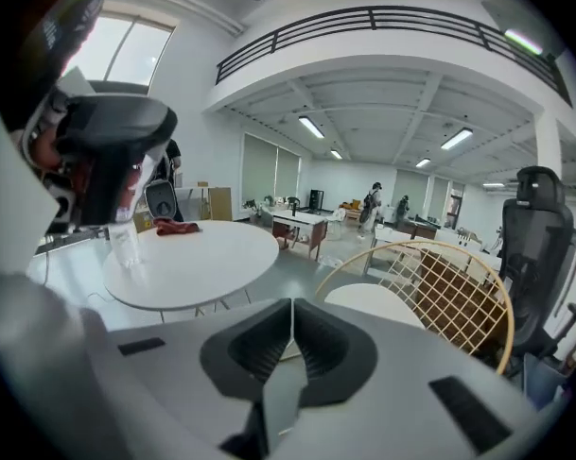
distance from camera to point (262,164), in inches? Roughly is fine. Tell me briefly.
The camera sees point (262,164) at a depth of 169 inches.
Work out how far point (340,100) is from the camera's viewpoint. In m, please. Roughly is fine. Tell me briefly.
The distance between the lens and point (340,100) is 2.04 metres.
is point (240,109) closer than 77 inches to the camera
no
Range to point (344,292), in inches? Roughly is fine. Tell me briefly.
In camera coordinates, point (344,292) has a depth of 18 inches.
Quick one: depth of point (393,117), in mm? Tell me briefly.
The distance from the camera to point (393,117) is 2080 millimetres.
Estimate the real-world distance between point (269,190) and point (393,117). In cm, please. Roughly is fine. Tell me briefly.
The 3D distance between point (269,190) and point (393,117) comes to 414 centimetres.
